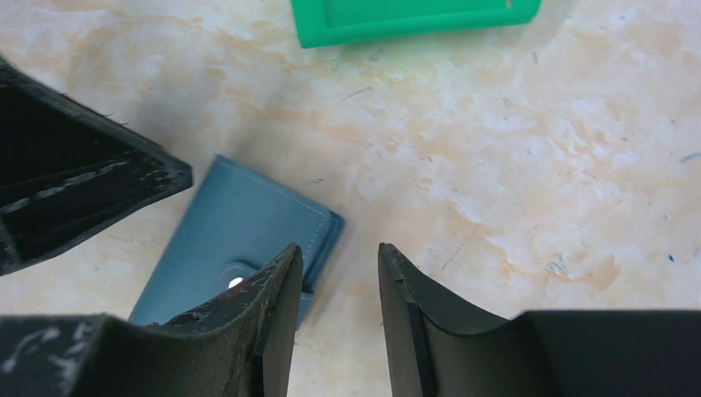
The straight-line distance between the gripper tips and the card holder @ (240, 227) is 6.2 centimeters.
